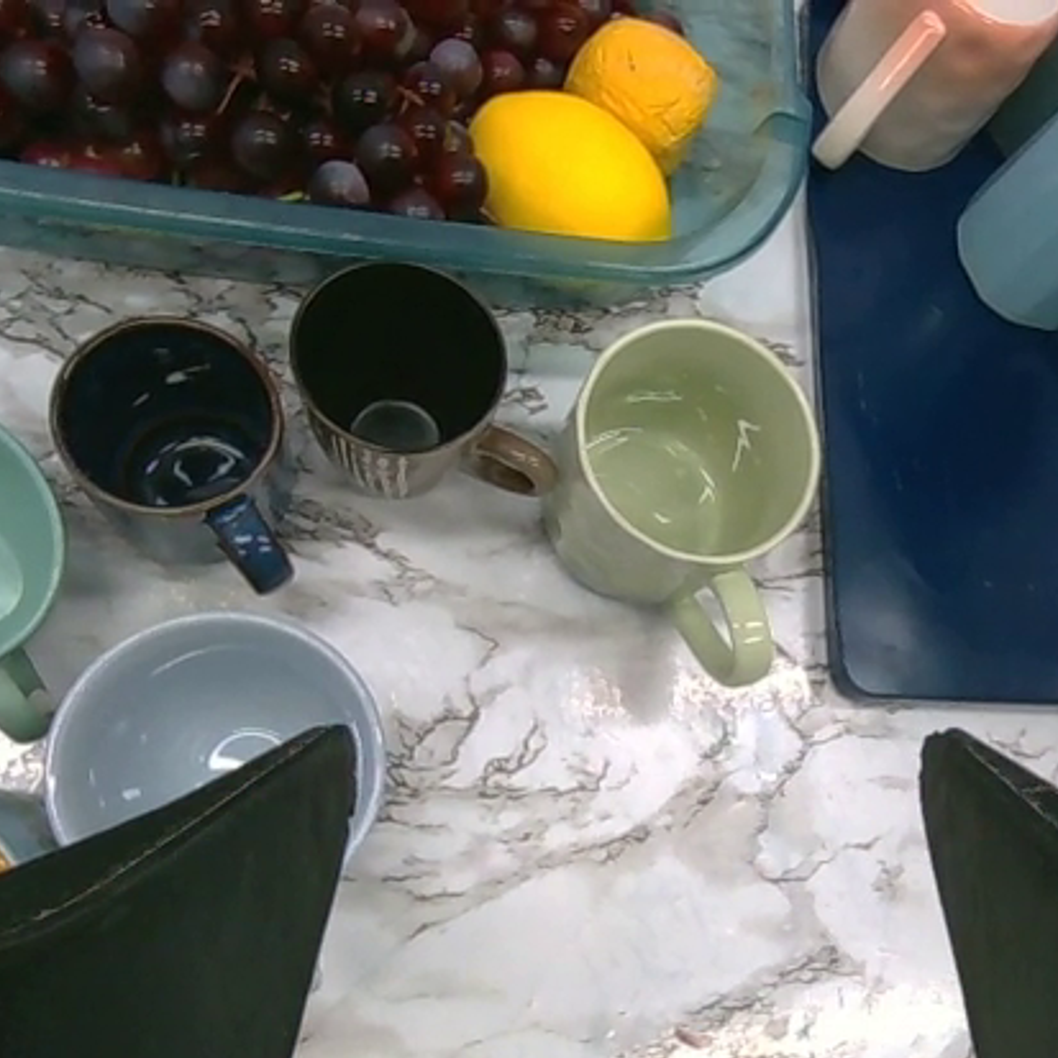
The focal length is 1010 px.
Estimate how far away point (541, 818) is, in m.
0.388
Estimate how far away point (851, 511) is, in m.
0.451
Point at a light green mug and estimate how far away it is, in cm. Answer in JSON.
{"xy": [677, 475], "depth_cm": 42.8}
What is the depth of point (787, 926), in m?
0.409
